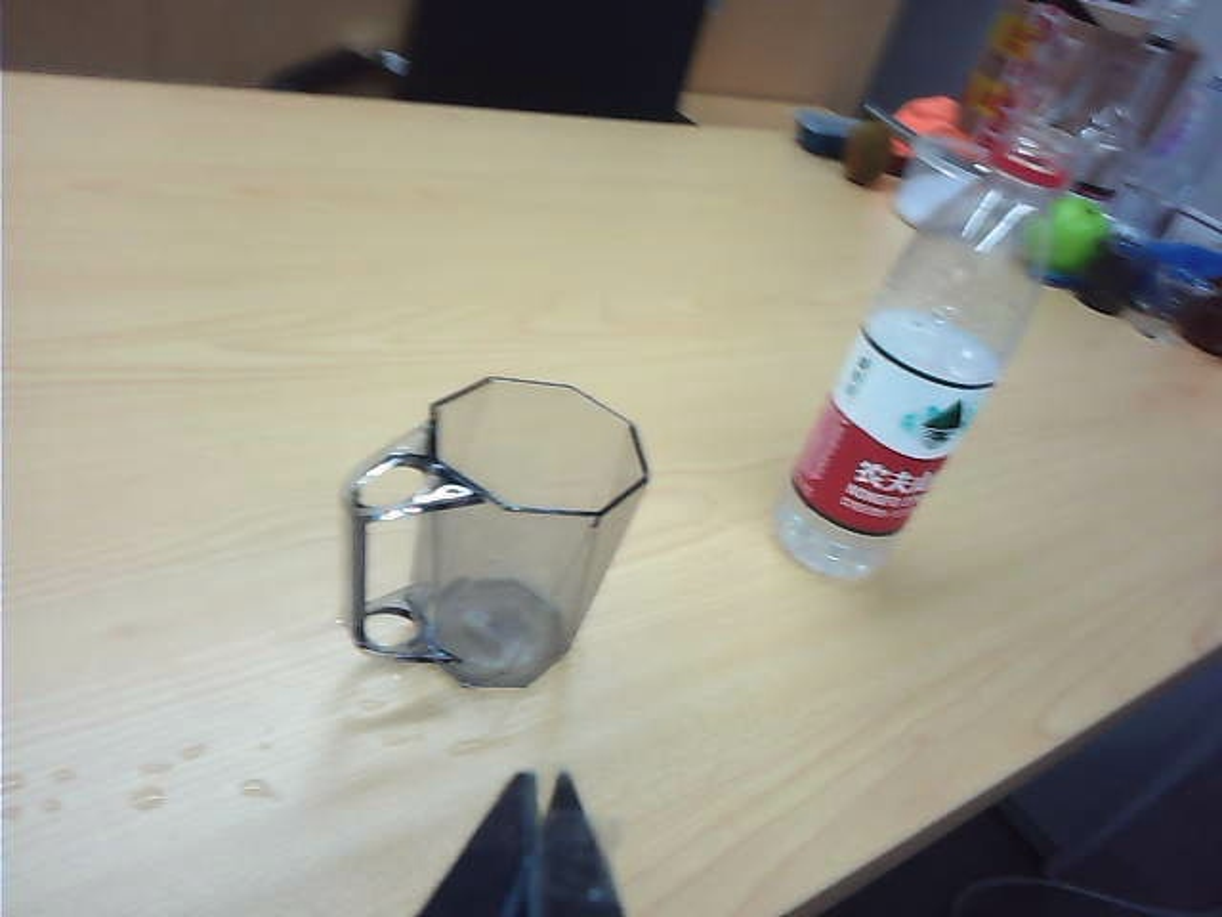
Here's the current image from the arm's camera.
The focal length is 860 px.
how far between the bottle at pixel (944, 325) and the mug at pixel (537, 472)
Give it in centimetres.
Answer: Around 18.9 cm
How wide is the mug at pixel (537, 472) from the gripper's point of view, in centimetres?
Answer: Around 10.0 cm
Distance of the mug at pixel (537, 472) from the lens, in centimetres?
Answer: Around 35.4 cm
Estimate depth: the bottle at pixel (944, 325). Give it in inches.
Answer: Around 15.0 in
